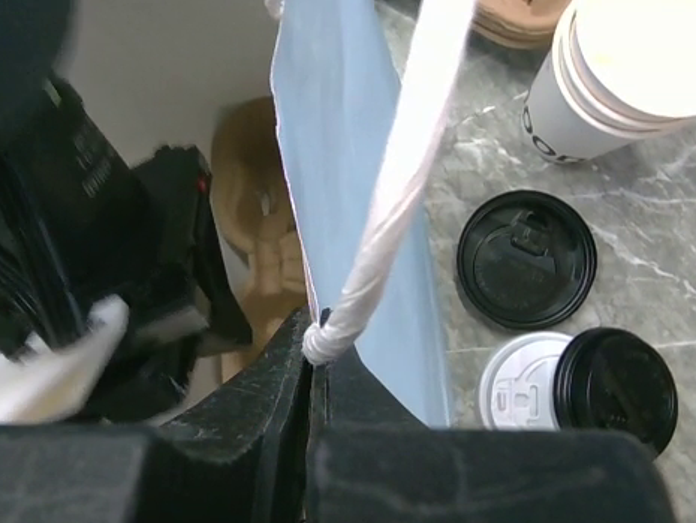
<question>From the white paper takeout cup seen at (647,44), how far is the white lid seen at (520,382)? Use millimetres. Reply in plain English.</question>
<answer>209 millimetres</answer>
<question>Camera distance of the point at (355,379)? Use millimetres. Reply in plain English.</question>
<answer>97 millimetres from the camera.</answer>
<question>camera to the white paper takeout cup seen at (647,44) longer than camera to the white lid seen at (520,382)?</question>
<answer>no</answer>
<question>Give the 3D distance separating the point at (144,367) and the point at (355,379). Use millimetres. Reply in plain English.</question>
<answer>They're about 85 millimetres apart.</answer>
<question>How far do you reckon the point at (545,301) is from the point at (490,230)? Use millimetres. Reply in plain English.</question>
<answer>Around 60 millimetres.</answer>
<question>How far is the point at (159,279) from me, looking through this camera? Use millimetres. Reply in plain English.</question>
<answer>Roughly 154 millimetres.</answer>
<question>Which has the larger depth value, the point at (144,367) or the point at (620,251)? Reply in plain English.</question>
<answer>Probably the point at (620,251).</answer>
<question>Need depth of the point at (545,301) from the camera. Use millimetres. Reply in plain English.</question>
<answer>I'd estimate 396 millimetres.</answer>
